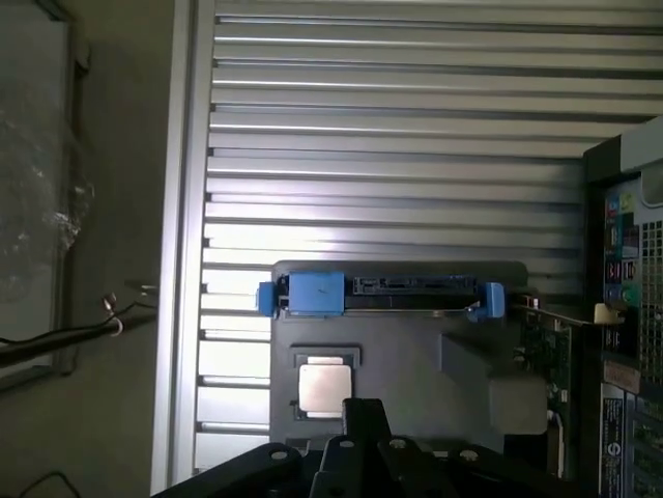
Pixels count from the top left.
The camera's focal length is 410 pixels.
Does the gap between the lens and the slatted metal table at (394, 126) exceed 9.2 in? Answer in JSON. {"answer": true}
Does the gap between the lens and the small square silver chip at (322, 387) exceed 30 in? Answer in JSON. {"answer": false}
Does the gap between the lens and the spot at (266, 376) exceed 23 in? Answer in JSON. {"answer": false}
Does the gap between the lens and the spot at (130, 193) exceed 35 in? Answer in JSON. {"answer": true}
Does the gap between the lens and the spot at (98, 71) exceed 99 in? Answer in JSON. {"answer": false}
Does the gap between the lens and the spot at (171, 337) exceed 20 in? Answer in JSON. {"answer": false}
